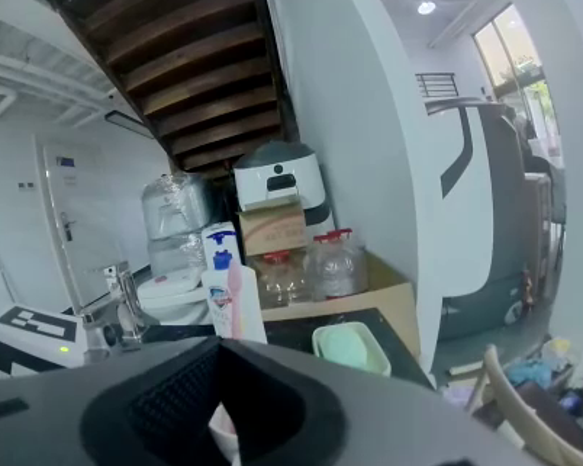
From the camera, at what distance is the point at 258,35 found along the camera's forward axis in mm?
1244

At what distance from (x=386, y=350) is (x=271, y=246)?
2.548 ft

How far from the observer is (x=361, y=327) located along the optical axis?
1.075 ft

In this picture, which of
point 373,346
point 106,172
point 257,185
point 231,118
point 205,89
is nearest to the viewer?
point 373,346

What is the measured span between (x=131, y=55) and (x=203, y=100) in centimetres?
71.4

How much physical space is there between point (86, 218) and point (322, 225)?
2631 millimetres

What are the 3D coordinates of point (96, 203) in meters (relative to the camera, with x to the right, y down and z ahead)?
(-2.414, -0.384, 2.039)

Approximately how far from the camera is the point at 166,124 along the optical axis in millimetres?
1693

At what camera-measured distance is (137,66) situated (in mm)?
1163

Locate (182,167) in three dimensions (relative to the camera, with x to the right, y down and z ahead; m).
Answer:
(-1.183, -0.741, 2.155)

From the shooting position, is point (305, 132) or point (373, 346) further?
point (305, 132)

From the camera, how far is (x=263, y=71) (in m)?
1.506

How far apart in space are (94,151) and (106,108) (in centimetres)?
67.7

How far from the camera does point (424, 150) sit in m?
0.551

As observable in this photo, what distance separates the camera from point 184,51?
1205 mm

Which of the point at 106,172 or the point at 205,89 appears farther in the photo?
the point at 106,172

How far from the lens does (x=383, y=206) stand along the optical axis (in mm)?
774

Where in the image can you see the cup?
(225, 428)
